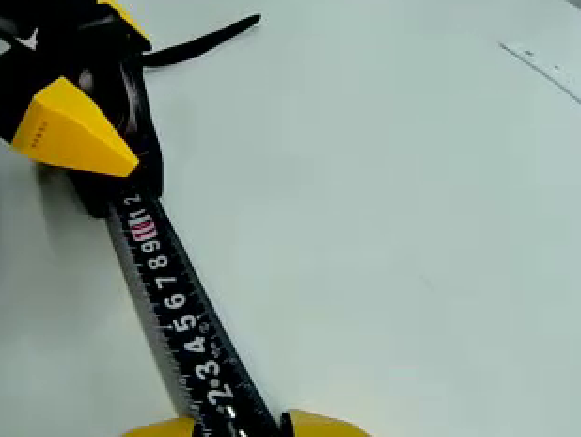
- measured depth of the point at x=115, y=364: 13.1 cm
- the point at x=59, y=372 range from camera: 12.6 cm
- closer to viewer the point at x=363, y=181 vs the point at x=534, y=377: The point at x=534, y=377
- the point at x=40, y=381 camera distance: 12.2 cm
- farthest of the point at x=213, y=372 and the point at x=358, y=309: The point at x=358, y=309
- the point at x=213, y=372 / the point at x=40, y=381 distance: 7.2 cm
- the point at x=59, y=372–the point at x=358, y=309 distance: 12.1 cm
